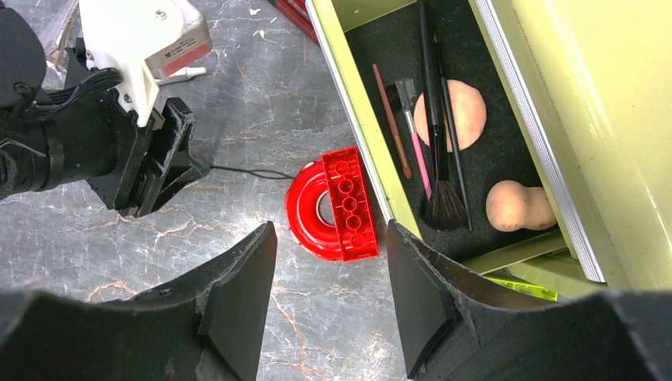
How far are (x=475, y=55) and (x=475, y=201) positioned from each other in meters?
0.125

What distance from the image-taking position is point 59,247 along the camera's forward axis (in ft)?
1.142

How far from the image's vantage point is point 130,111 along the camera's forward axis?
204mm

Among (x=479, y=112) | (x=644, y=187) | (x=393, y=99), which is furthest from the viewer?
(x=393, y=99)

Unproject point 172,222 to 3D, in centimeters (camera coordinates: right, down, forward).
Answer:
(-16.0, 3.1, 33.6)

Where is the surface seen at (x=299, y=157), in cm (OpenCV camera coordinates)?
(-3.3, -3.2, 32.6)

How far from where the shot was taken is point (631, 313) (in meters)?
0.032

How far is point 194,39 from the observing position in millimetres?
189

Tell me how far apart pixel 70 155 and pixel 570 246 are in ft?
0.990

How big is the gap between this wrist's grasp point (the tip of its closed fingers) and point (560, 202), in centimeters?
12.2

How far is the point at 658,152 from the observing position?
0.129 metres

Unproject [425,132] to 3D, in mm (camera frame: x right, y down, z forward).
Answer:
(75, -49, 283)

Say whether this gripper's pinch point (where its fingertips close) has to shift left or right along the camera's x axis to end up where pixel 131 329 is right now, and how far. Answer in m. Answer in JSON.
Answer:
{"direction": "left", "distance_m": 0.026}

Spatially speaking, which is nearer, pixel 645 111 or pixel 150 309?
pixel 150 309

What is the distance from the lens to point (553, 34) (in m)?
0.139

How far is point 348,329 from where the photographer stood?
1.017 feet

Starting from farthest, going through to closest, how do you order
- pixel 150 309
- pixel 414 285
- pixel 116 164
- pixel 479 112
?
pixel 479 112
pixel 116 164
pixel 414 285
pixel 150 309

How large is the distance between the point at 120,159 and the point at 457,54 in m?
0.274

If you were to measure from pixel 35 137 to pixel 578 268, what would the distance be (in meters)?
0.311

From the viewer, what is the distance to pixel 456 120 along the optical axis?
0.907 ft

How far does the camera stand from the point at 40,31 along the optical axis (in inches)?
14.50

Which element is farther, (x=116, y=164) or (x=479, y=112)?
(x=479, y=112)

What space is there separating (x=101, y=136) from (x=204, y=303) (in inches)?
7.47

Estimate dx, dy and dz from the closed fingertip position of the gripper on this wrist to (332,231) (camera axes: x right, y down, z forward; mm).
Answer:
(0, 19, 162)

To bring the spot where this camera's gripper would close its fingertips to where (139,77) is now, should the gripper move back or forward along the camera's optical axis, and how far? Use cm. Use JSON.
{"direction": "forward", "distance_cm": 3.3}

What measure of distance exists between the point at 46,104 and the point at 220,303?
184 mm
